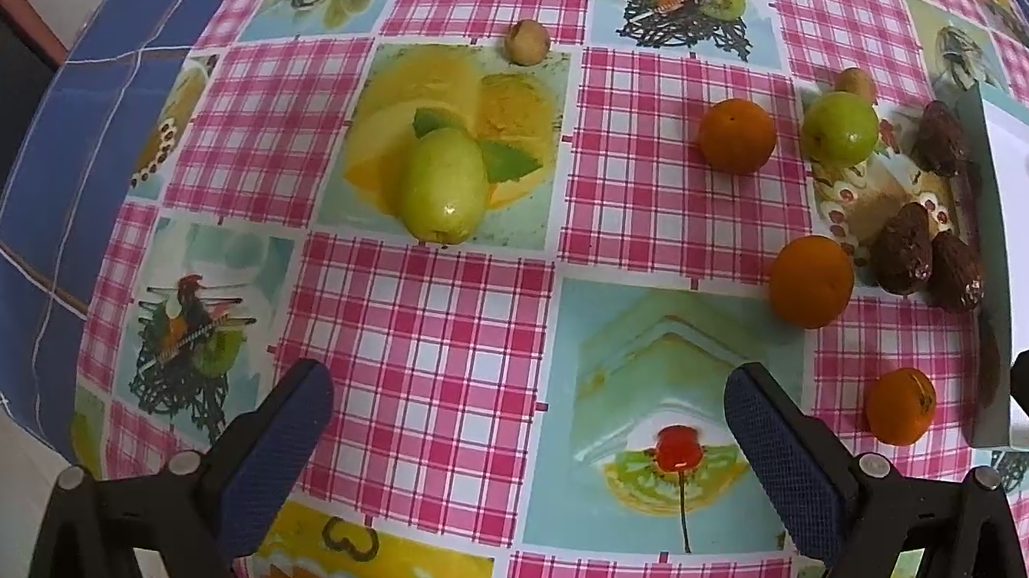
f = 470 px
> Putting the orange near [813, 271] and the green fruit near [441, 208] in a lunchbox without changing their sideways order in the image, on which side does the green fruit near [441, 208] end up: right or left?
left
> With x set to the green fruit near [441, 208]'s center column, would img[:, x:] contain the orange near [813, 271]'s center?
yes
